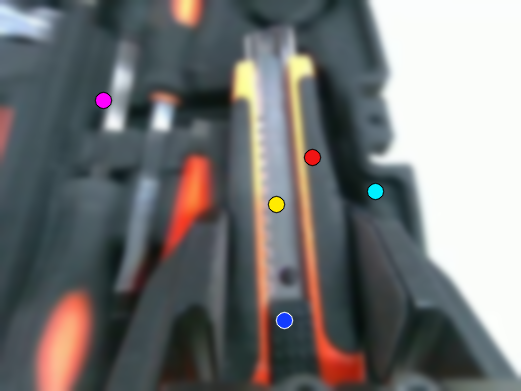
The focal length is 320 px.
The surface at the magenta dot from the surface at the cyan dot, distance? 12.0 centimeters
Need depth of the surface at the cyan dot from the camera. 10.8 centimeters
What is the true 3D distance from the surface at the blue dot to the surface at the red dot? 4.6 centimeters
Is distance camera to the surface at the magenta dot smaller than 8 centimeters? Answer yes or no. no
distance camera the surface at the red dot 9.4 centimeters
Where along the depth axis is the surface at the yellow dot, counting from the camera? 9.3 centimeters
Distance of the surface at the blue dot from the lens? 7.7 centimeters
